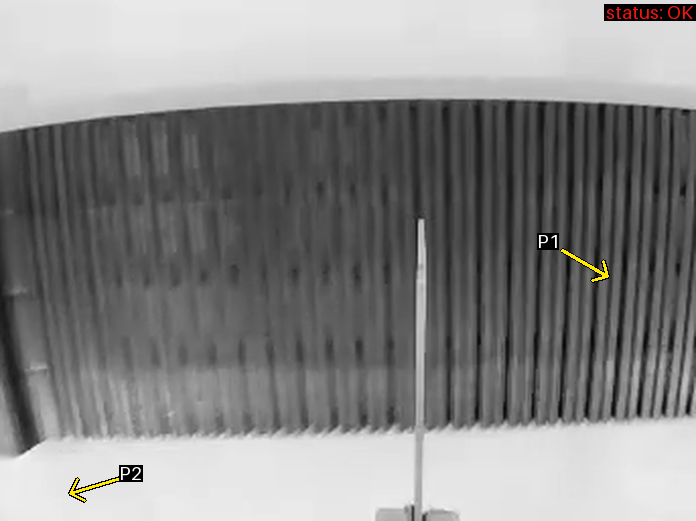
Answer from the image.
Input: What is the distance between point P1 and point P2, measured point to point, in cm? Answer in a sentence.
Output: Point P1 and point P2 sit about 35.3cm from each other.
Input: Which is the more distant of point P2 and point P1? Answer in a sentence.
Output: Looking at point P2 and point P1, the one further back is point P2.
